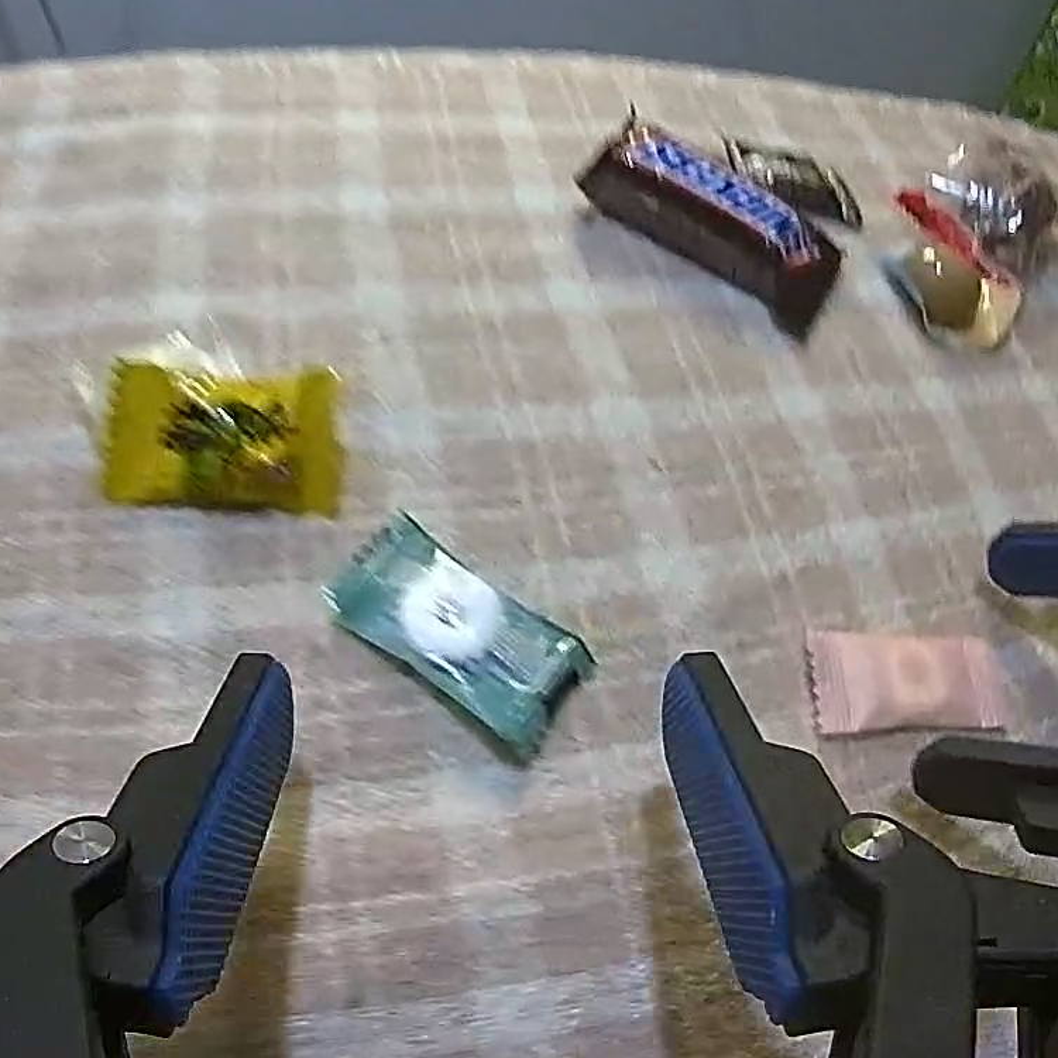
Locate a teal candy packet with one point. x=452, y=631
Locate the yellow packet and estimate the distance from the camera (millimeters). x=226, y=436, 161 mm
